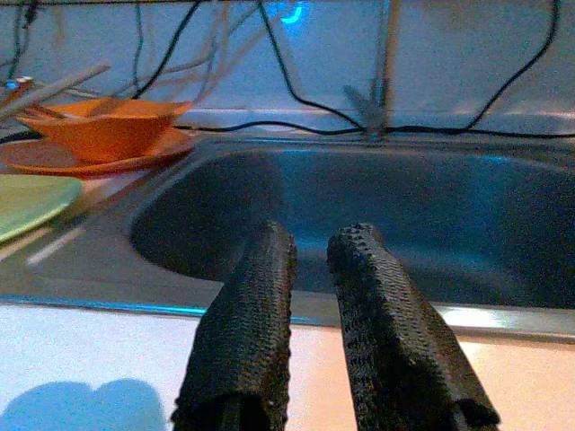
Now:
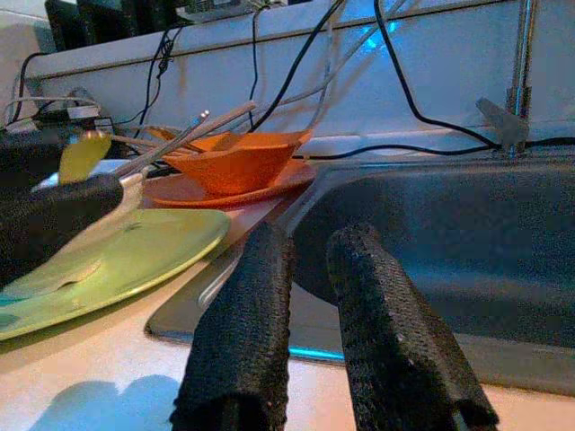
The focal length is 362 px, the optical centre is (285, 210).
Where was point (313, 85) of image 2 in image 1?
[201, 55]
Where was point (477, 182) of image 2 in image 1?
[342, 161]
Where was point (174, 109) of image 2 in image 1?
[50, 65]
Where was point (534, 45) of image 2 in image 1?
[395, 41]
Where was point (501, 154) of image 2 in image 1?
[366, 137]
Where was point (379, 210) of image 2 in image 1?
[257, 183]
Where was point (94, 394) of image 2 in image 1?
out of view
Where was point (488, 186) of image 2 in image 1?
[351, 165]
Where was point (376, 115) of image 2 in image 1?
[262, 91]
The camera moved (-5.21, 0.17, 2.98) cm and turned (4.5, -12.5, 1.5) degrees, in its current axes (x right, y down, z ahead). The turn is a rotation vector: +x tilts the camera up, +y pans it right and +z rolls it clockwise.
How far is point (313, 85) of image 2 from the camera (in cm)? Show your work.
Match in image 1: (201, 55)
Lens distortion: small
Corrected for the turn = (201, 55) rotated by (-4.5, 12.5, -1.5) degrees = (279, 92)
Parallax in x = 279 - 313 = -34 px
Pixels from centre = 279 - 285 = -6 px
Depth = (focal length · move right - pixels from centre · move ahead) / parallax = (362 · (-5.21) - (-6) · 2.98) / (-34) = (-1886.02 - (-17.88)) / (-34) = -1868.14 / (-34) = 54.9 cm
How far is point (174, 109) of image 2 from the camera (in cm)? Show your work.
Match in image 1: (50, 65)
Lens distortion: small
Corrected for the turn = (50, 65) rotated by (-4.5, 12.5, -1.5) degrees = (151, 115)
Parallax in x = 151 - 174 = -23 px
Pixels from centre = 151 - 285 = -134 px
Depth = (focal length · move right - pixels from centre · move ahead) / parallax = (362 · (-5.21) - (-134) · 2.98) / (-23) = (-1886.02 - (-399.32)) / (-23) = -1486.7 / (-23) = 64.6 cm
